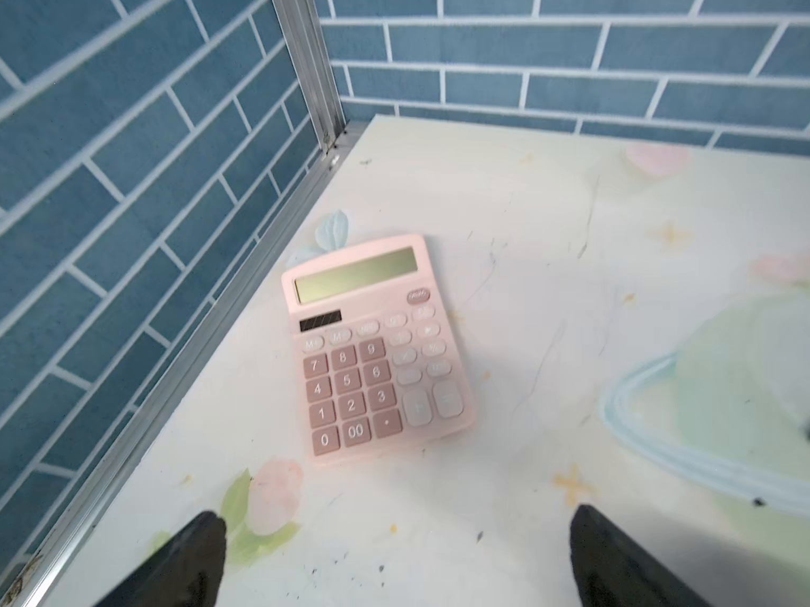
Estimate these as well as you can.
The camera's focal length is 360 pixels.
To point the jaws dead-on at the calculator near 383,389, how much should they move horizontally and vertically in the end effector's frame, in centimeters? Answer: 1.0 cm left, 6.7 cm down
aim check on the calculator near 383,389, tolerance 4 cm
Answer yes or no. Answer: No
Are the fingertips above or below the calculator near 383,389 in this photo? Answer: Below
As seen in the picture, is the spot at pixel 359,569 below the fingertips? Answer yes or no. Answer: Yes
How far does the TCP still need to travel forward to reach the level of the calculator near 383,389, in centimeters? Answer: 12.7 cm
